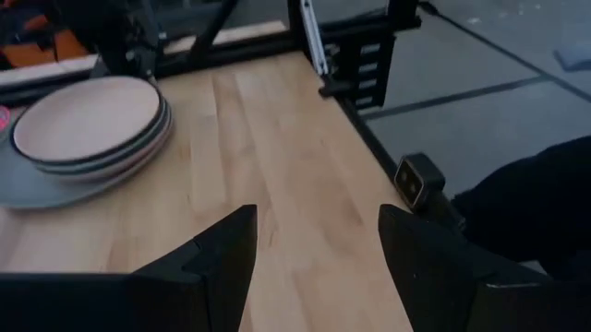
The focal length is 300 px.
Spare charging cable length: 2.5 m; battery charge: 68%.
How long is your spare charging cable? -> 2.5 m
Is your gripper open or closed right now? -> It's open
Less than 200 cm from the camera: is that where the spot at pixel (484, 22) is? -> nope
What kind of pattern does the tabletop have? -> Wood grain in planks
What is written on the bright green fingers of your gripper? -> Your question has the colour wrong: my gripper's fingers are black, and I can't see any writing on them.
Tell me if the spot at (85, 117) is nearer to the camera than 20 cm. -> nope
